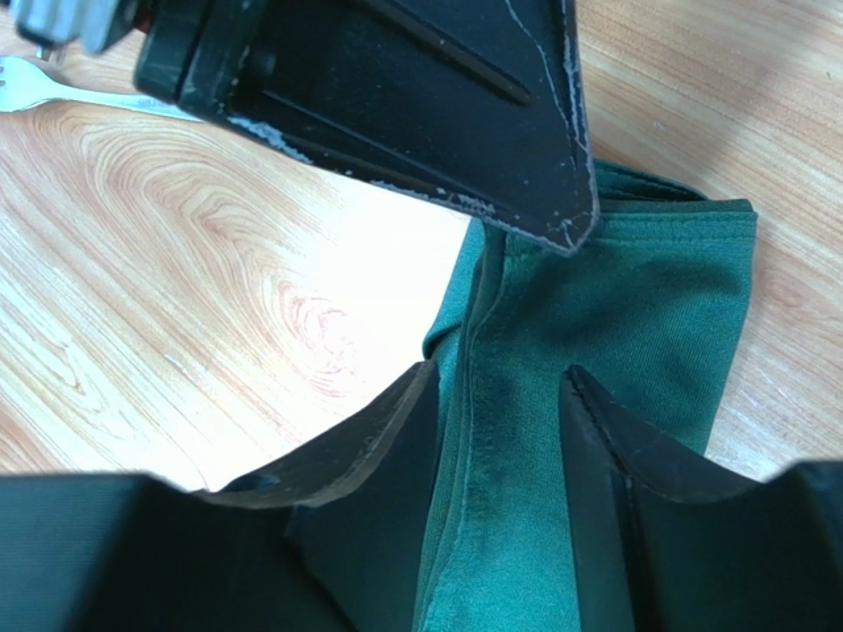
(1) I need to center on the silver fork. Shift left or right?
Solution: left
(2) The cloth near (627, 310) sideways from the fingers: how far (cm)? Roughly is fine.
Solution: right: 4
(3) how far do I still have to push forward to be even with the silver fork
[cm] Roughly is fine.
Solution: 14
